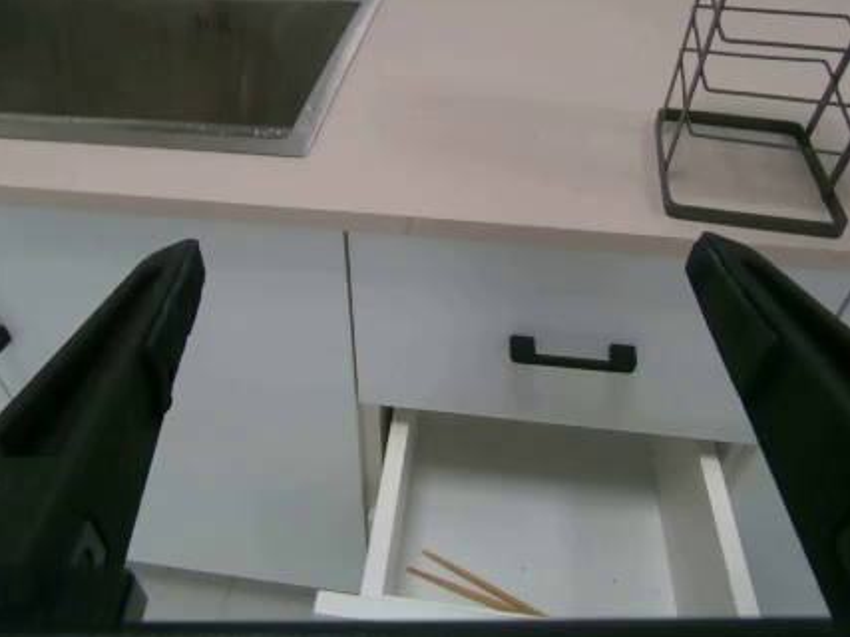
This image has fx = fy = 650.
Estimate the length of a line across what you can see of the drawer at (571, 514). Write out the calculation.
Real span ~ 31.8 cm
Edges: (375, 514), (731, 514)
Span in the image = 731 - 375 = 356 px
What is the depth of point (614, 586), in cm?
66.1
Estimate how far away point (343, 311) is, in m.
0.529
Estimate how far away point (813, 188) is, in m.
0.470
